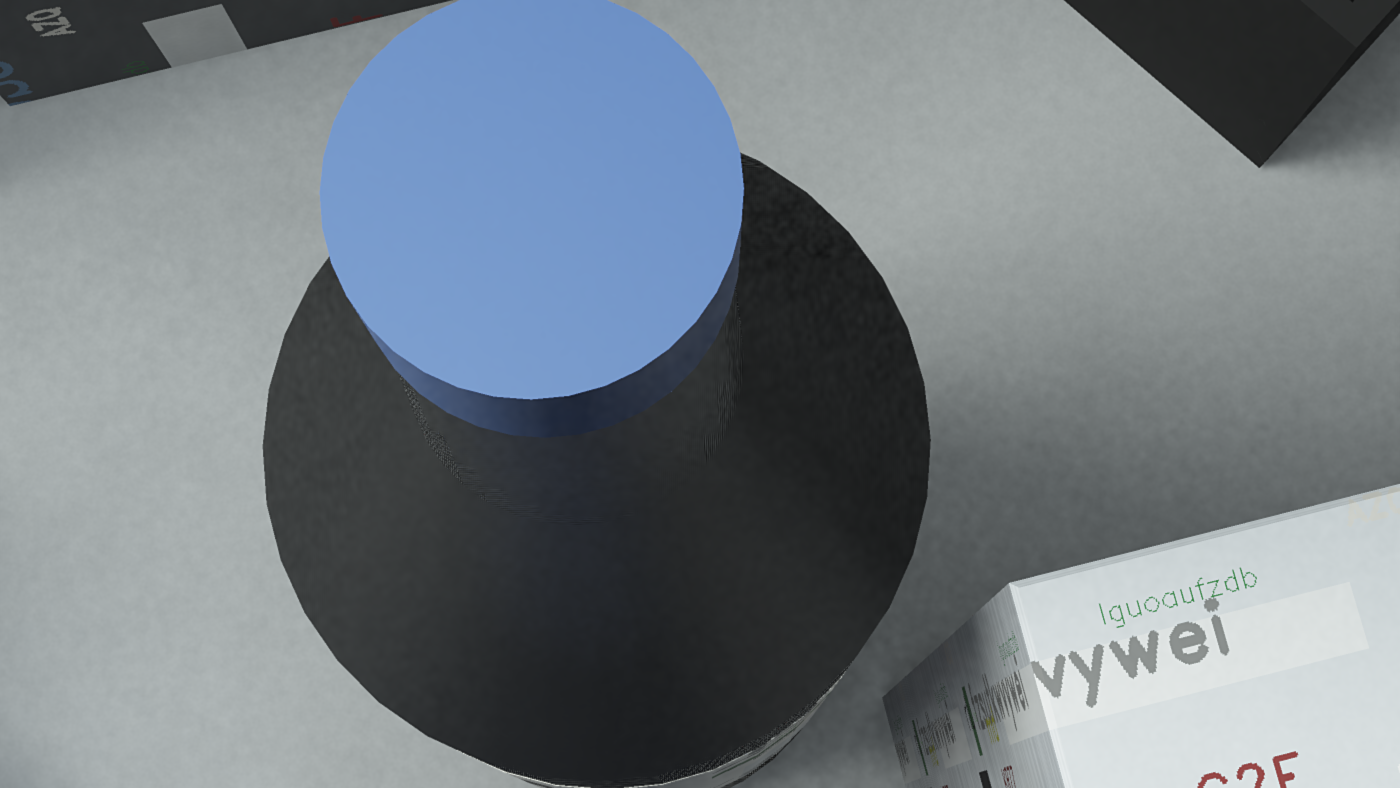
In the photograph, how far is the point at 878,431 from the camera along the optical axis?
0.283 metres

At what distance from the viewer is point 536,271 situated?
185 millimetres

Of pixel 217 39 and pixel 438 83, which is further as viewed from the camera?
pixel 217 39

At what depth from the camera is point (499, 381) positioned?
18.4 cm

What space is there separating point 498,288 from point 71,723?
0.318 m

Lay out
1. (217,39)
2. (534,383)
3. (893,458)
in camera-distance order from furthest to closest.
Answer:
(217,39), (893,458), (534,383)

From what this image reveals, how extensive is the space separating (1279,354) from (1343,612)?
0.218m

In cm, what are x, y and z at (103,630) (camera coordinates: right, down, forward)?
(-10.9, 4.3, 48.2)

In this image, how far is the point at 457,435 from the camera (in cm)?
21.6

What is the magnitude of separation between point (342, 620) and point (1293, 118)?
24.0 centimetres

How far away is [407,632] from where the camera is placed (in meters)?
0.277

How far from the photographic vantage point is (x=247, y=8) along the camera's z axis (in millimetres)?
479

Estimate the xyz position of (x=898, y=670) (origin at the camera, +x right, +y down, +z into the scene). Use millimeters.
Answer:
(36, 50, 480)

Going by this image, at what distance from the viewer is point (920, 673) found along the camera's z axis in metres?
0.398

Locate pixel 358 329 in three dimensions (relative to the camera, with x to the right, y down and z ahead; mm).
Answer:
(-35, -7, 269)

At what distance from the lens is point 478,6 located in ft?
0.619

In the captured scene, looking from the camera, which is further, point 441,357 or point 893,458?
point 893,458

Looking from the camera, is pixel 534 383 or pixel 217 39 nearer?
pixel 534 383

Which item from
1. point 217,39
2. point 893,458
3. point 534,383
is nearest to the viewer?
point 534,383

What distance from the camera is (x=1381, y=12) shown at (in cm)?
42.4

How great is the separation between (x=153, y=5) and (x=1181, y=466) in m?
0.204

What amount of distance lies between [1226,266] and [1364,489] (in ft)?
0.159

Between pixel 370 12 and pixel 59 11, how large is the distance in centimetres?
6.3
